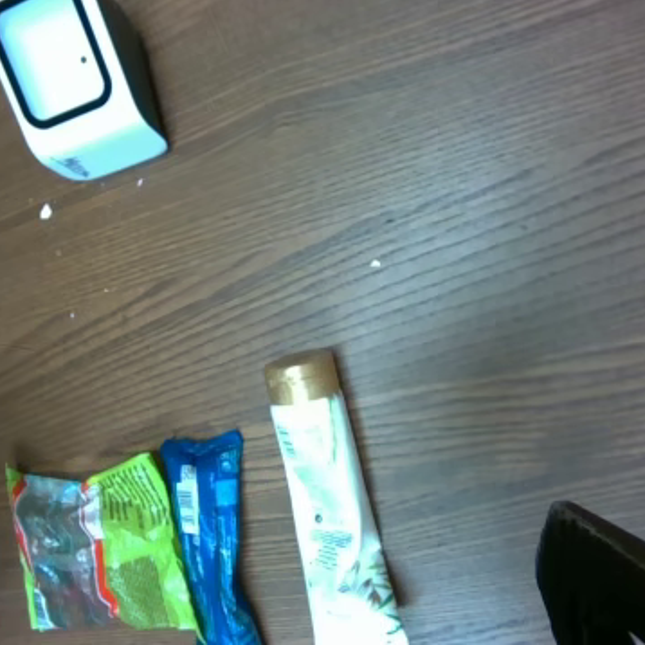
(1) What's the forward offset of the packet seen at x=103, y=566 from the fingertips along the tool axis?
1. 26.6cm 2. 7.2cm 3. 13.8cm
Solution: 1. 26.6cm
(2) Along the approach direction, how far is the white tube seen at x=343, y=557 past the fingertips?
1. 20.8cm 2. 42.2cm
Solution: 1. 20.8cm
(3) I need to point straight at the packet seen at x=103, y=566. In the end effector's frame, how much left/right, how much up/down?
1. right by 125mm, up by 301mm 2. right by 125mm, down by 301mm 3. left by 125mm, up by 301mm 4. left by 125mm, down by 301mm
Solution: 4. left by 125mm, down by 301mm
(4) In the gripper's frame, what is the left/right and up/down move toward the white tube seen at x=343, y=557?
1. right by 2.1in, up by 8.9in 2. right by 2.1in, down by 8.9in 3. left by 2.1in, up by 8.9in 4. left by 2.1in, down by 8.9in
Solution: 2. right by 2.1in, down by 8.9in
